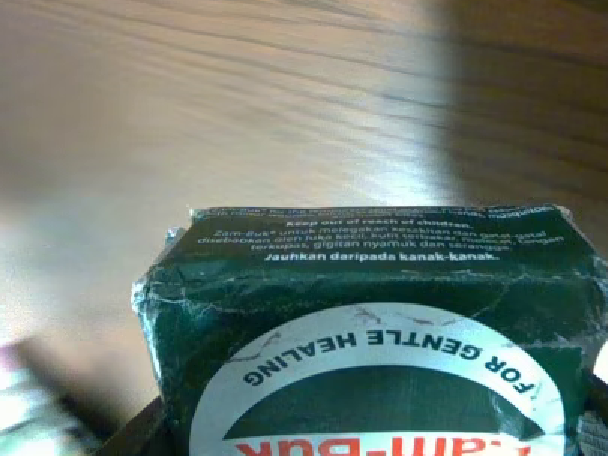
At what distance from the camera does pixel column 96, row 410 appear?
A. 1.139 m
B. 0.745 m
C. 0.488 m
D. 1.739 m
C
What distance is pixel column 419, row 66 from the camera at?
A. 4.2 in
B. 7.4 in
A
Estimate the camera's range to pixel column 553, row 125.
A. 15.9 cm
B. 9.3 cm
B
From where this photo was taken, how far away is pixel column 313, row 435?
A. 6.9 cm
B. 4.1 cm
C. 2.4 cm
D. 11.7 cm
A
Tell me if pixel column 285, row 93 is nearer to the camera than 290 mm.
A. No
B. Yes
B
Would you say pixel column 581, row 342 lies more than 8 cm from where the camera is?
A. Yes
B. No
B
